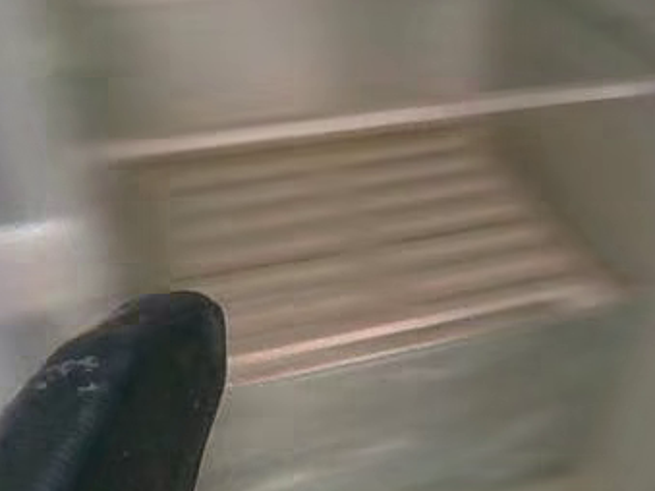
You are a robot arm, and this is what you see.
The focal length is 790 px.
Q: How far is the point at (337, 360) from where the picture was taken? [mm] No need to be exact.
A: 560 millimetres.
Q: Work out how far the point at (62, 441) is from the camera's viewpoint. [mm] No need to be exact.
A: 66 millimetres.
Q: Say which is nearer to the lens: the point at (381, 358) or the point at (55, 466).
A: The point at (55, 466).
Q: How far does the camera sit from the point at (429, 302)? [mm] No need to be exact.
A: 579 millimetres.
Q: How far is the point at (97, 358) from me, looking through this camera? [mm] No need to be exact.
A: 77 millimetres.
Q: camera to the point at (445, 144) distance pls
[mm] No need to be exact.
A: 800 millimetres.
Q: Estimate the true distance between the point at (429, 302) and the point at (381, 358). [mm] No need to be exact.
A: 54 millimetres.
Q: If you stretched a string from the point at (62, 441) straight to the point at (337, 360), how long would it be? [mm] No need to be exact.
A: 500 millimetres.
